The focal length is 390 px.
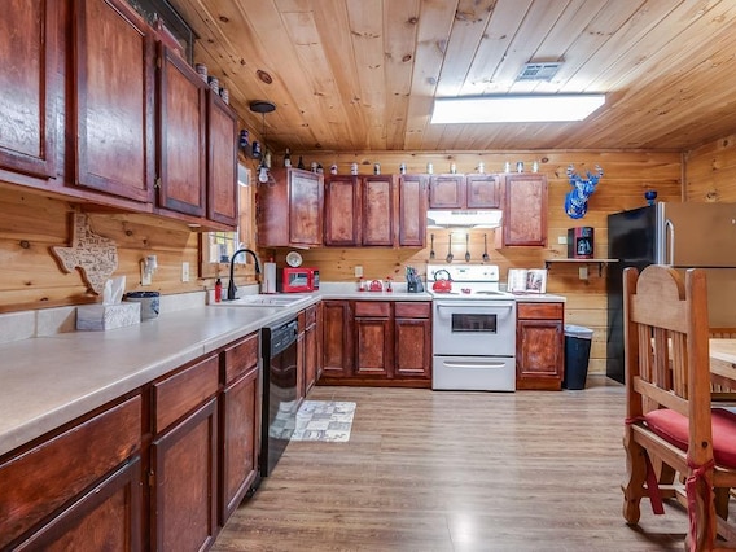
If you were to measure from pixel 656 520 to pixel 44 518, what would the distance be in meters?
2.34

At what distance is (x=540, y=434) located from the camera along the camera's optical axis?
9.01 feet

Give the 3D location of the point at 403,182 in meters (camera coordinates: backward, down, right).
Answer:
(-4.05, -0.97, 0.36)

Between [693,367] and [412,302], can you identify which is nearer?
[693,367]

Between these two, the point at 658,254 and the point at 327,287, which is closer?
the point at 658,254

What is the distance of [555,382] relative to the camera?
3.74 metres

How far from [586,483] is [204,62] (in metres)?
3.32

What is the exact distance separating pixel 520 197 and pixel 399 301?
162cm

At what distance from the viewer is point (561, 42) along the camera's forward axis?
88.2 inches

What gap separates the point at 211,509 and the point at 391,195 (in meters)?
3.24

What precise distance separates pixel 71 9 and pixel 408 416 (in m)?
2.95

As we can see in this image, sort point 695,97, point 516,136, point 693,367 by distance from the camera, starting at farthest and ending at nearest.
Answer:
1. point 516,136
2. point 695,97
3. point 693,367

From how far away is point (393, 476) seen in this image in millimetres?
2162

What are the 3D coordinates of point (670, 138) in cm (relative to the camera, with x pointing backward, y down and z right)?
(-390, -136, 297)

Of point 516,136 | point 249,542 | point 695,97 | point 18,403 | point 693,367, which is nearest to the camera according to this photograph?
point 18,403

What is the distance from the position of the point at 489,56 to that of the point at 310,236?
227 centimetres

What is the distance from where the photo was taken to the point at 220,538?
1658 millimetres

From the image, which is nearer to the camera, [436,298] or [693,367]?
[693,367]

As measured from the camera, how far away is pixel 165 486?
3.65 ft

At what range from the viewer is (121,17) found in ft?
4.54

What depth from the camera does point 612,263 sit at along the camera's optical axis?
418cm

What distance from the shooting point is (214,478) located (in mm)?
1455

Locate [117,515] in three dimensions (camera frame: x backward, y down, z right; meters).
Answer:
(-0.92, 0.57, -0.60)
